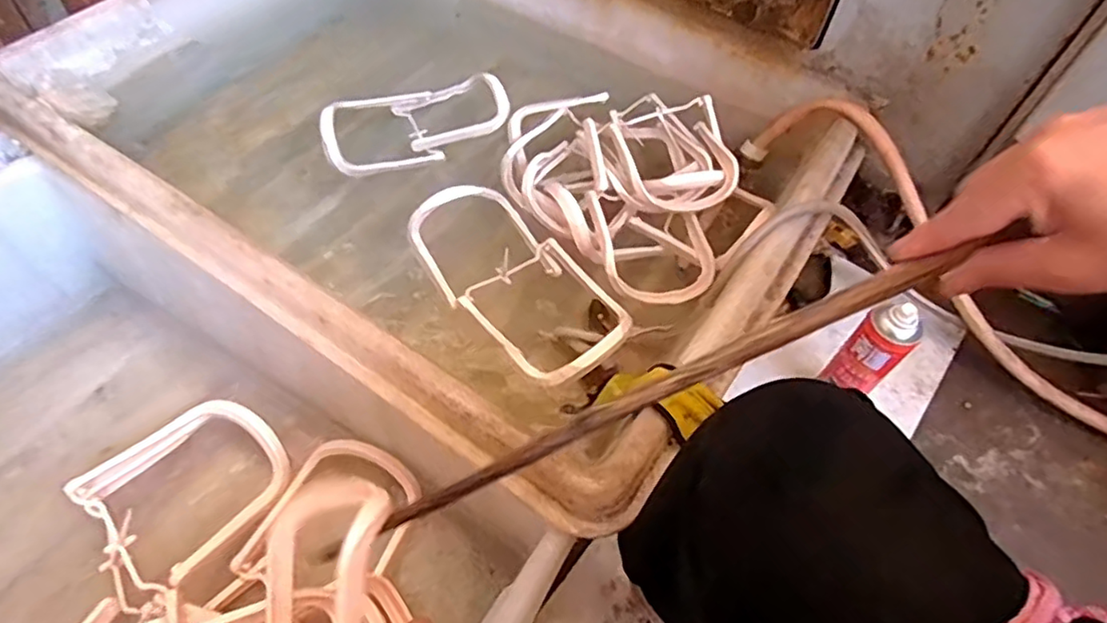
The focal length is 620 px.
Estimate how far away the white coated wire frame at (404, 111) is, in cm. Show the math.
Edges: (321, 144), (510, 107)
Real span ≈ 30.7 cm
Apparent span = √((510 − 321)² + (144 − 107)²) = 193 px
Depth = focal length × real span ÷ apparent span = 620 × 30.7 ÷ 193 = 98.6 cm
